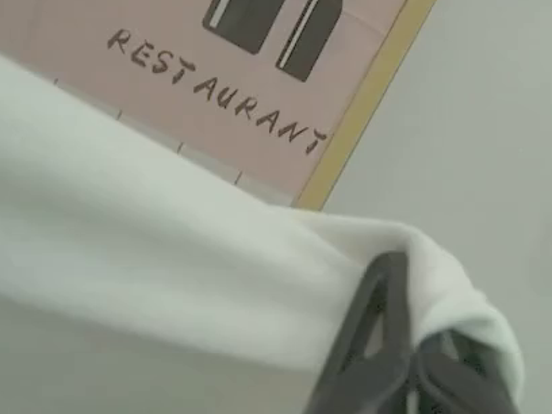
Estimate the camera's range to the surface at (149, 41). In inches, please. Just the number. 20.7
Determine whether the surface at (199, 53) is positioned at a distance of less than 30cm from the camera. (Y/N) N.
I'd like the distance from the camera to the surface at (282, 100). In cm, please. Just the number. 53.3
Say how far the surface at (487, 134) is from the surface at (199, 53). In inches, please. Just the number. 13.5
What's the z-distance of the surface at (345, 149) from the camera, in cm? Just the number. 54.4
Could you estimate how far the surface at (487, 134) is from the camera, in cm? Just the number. 70.7
